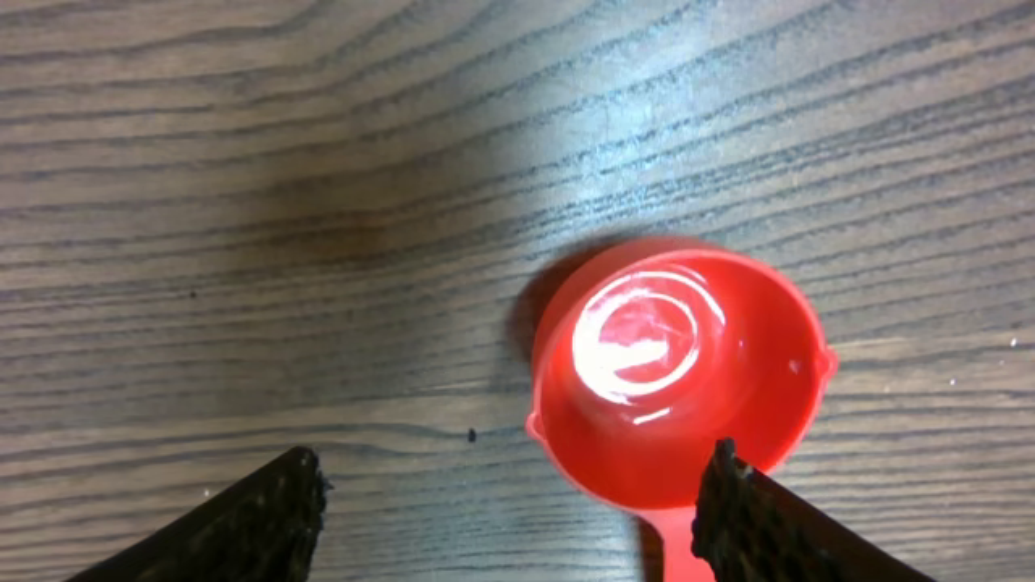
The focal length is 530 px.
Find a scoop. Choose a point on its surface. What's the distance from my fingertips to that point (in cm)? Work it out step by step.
Where the fingertips would meet: pixel (514, 477), depth ≈ 9.5 cm
Scoop: pixel (684, 361), depth ≈ 13.9 cm
Forward = object depth - fingertip depth = 13.9 - 9.5 = 4.4 cm
Right of the fingertips ≈ 4.5 cm
Down from the fingertips ≈ -1.5 cm
Total distance = √(forward² + right² + down²) = √(4.4² + 4.5² + (-1.5)²) = 6.5 cm
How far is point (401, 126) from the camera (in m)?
0.129
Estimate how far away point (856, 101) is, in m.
0.131
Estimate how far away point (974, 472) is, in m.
0.153
